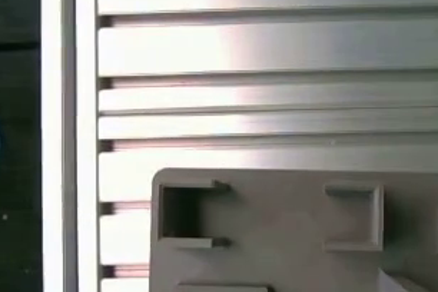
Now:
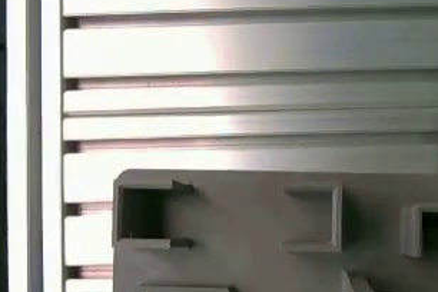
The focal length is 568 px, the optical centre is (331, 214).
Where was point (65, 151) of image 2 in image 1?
[100, 149]
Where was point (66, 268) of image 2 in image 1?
[101, 267]
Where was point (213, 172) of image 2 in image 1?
[253, 171]
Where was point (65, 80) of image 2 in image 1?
[99, 79]
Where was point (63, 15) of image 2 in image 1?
[98, 13]
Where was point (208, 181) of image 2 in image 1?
[246, 180]
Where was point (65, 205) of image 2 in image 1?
[100, 204]
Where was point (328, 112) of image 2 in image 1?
[364, 111]
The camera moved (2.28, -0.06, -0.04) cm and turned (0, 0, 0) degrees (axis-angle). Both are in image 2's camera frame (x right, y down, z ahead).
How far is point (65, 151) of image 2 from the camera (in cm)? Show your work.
Match in image 1: (100, 149)
Lens distortion: small
Corrected for the turn = (100, 149) rotated by (0, 0, 0) degrees = (100, 149)
Shift in x = 100 − 65 = 35 px
Pixels from centre = 100 − 331 = -231 px
Depth = (focal length × move right − pixels from centre × move ahead) ÷ shift = (568 × 2.28 − (-231) × (-0.04)) ÷ 35 = (1295.04 − 9.24) ÷ 35 = 1285.8 ÷ 35 = 36.7 cm
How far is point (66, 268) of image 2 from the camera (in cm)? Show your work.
Match in image 1: (101, 267)
Lens distortion: small
Corrected for the turn = (101, 267) rotated by (0, 0, 0) degrees = (101, 267)
Shift in x = 101 − 66 = 35 px
Pixels from centre = 101 − 331 = -230 px
Depth = (focal length × move right − pixels from centre × move ahead) ÷ shift = (568 × 2.28 − (-230) × (-0.04)) ÷ 35 = (1295.04 − 9.2) ÷ 35 = 1285.84 ÷ 35 = 36.7 cm
